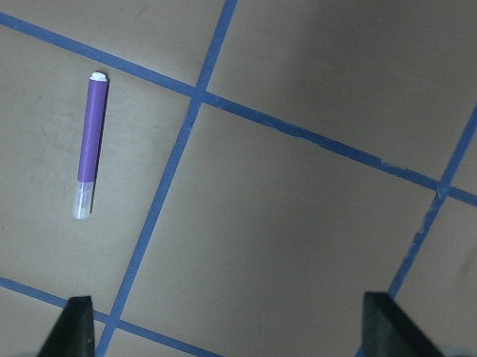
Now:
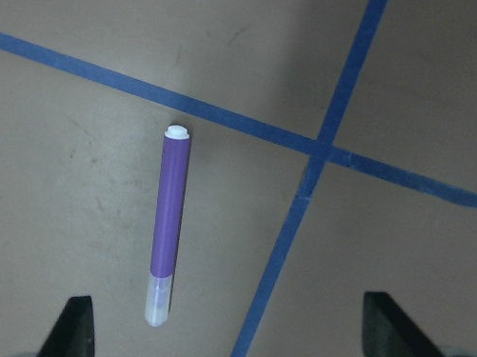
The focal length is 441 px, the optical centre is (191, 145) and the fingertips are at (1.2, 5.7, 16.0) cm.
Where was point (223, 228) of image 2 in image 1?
[131, 149]
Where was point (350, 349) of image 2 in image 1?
[220, 241]
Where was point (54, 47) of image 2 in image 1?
[14, 14]
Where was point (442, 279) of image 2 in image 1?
[281, 189]
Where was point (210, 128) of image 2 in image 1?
[122, 75]
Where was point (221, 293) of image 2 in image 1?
[129, 197]
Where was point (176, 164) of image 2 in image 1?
[97, 98]
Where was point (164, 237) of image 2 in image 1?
[87, 151]
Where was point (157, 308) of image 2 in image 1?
[81, 206]
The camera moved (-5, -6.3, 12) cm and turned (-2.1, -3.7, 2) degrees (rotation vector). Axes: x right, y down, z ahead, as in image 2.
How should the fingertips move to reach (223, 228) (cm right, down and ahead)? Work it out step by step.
Same point in image 1: (131, 149)
Lens distortion: small
Corrected for the turn = (131, 149) rotated by (2.1, 3.7, -2) degrees = (160, 134)
Parallax in y = 134 - 228 = -94 px
Pixels from centre = 134 - 145 = -11 px
Depth = (focal length * move down - pixels from centre * move ahead) / parallax = (441 * (-6.3) - (-11) * 12) / (-94) = (-2778.3 - (-132)) / (-94) = -2646.3 / (-94) = 28.2 cm
Right of the camera = (x - centre x) * depth / focal length = (223 - 191) * 28.2 / 441 = 2.0 cm
Down from the camera = (y - centre y) * depth / focal length = (228 - 145) * 28.2 / 441 = 5.3 cm
Offset = (right, down, depth) - fingertips = (2.0, 5.3, 28.2) - (1.2, 5.7, 16.0) = (0.8, -0.4, 12.2) cm
Would the fingertips close on that exact spot? no
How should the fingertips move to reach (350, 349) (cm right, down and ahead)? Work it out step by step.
Same point in image 1: (220, 241)
Lens distortion: small
Corrected for the turn = (220, 241) rotated by (2.1, 3.7, -2) degrees = (252, 223)
Parallax in y = 223 - 349 = -126 px
Pixels from centre = 223 - 145 = 78 px
Depth = (focal length * move down - pixels from centre * move ahead) / parallax = (441 * (-6.3) - 78 * 12) / (-126) = (-2778.3 - 936) / (-126) = -3714.3 / (-126) = 29.5 cm
Right of the camera = (x - centre x) * depth / focal length = (350 - 191) * 29.5 / 441 = 10.6 cm
Down from the camera = (y - centre y) * depth / focal length = (349 - 145) * 29.5 / 441 = 13.6 cm
Offset = (right, down, depth) - fingertips = (10.6, 13.6, 29.5) - (1.2, 5.7, 16.0) = (9.4, 7.9, 13.5) cm
Would the fingertips close on that exact spot? no
